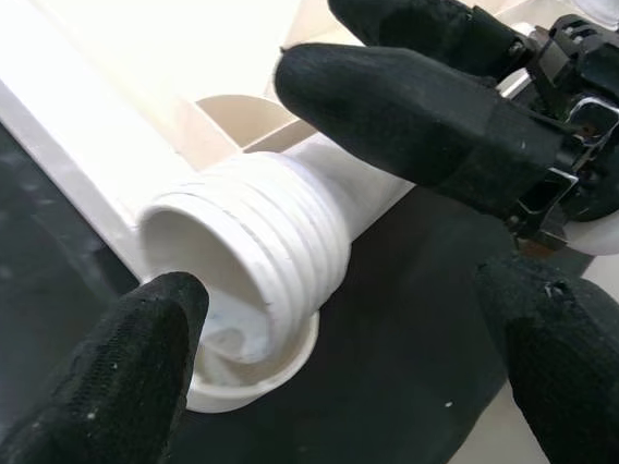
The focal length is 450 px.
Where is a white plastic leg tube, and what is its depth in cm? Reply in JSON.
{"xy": [264, 227], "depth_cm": 10.7}
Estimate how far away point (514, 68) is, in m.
0.163
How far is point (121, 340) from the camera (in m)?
0.069
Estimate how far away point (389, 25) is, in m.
0.156
